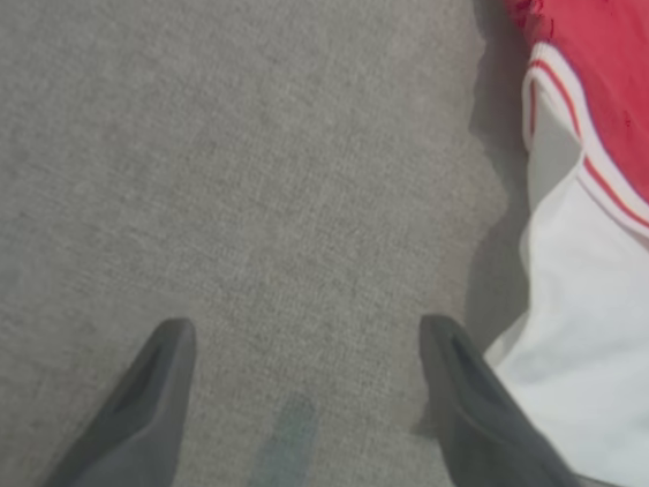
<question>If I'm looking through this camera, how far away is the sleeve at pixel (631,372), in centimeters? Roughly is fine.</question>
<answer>The sleeve at pixel (631,372) sits about 17 centimeters away.</answer>
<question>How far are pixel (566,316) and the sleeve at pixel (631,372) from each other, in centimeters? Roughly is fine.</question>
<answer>Roughly 4 centimeters in a straight line.</answer>
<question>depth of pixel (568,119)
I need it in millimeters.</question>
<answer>170 millimeters.</answer>
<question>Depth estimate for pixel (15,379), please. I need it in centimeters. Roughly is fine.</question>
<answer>The depth is 10 centimeters.</answer>
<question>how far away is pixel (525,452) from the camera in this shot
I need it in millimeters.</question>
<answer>It's about 72 millimeters away.</answer>
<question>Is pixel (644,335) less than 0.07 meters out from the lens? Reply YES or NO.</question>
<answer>NO</answer>
